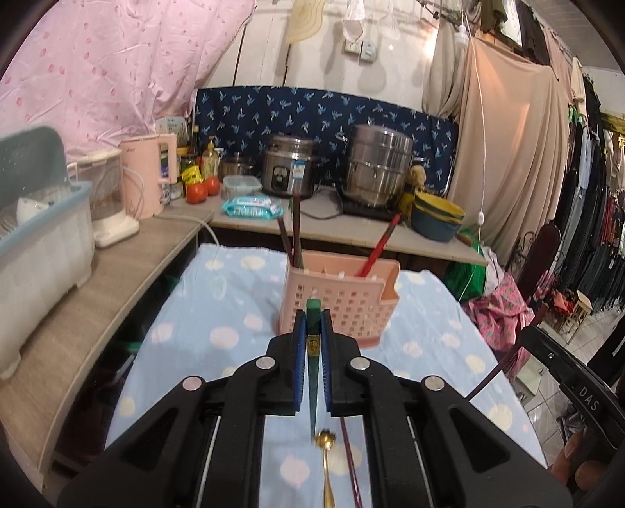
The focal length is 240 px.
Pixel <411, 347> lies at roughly 40.9 centimetres from the camera.
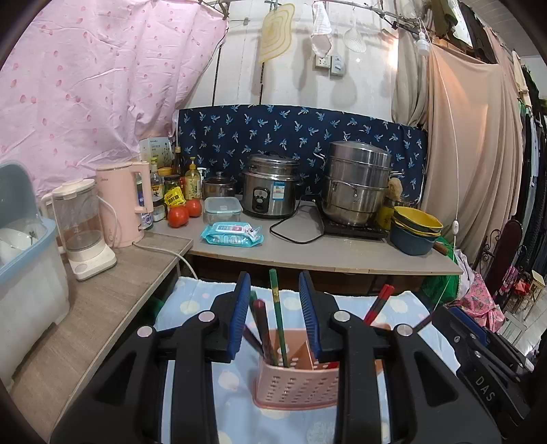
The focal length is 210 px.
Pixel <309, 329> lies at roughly 8.2 centimetres from the camera.
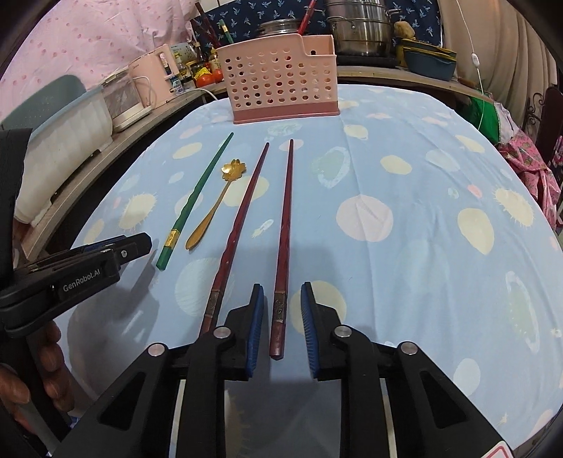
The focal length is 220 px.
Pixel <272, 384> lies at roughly 9.8 centimetres from the camera.
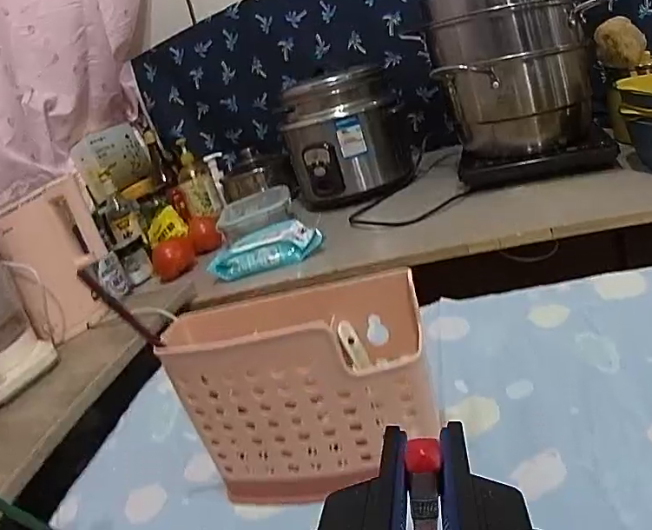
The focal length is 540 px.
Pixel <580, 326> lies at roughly 48.4 centimetres from the camera.
